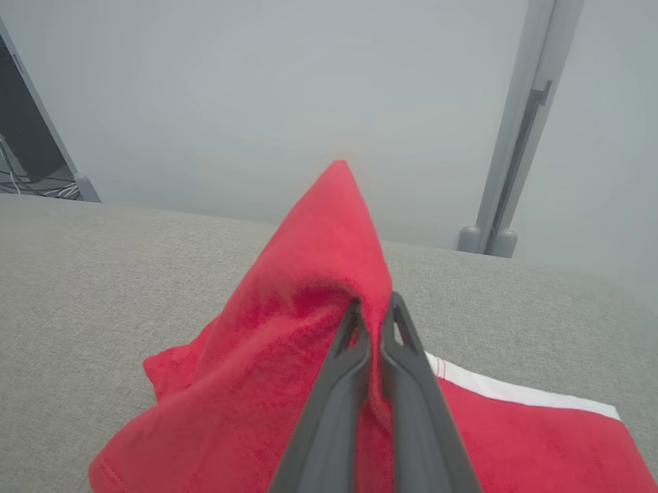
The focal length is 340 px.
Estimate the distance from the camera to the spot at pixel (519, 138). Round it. 55 centimeters
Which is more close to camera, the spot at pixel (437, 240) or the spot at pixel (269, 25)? The spot at pixel (269, 25)
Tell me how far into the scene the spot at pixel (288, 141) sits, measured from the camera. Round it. 69 centimeters
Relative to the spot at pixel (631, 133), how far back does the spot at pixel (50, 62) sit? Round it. 24 centimeters
